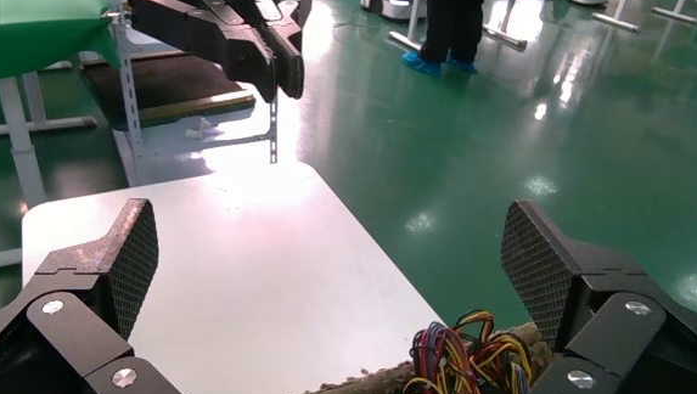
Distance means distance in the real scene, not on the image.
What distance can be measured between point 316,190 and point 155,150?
700mm

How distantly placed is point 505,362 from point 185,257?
1.788 ft

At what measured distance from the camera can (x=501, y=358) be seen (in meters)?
0.39

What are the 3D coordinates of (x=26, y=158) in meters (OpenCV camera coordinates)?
(-0.828, -0.098, 1.277)

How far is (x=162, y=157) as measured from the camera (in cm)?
148.5

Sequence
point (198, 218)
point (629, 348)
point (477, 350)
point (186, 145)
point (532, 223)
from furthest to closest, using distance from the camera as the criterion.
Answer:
point (186, 145) → point (198, 218) → point (477, 350) → point (532, 223) → point (629, 348)

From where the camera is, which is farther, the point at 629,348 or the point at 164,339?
the point at 164,339

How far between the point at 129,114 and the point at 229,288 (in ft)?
2.43

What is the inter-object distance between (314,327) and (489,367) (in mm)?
352

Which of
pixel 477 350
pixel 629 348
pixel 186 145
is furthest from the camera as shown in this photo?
pixel 186 145

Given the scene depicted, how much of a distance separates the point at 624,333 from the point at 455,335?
0.30 meters

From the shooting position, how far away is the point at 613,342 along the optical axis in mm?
90

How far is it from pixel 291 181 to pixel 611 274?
2.989ft

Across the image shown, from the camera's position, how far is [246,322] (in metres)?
0.70

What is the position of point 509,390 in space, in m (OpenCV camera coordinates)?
(0.109, 0.134, 0.382)

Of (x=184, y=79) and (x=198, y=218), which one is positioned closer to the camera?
(x=198, y=218)

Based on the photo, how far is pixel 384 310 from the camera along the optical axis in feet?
2.46

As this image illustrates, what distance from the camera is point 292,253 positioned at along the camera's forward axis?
0.83 meters

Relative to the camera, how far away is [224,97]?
1.53 m

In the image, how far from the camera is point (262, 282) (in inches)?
30.26

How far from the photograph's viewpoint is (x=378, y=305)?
0.75m

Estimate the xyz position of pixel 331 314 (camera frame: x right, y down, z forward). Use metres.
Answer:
(-0.025, 0.160, 0.730)

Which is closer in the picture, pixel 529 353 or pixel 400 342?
pixel 529 353
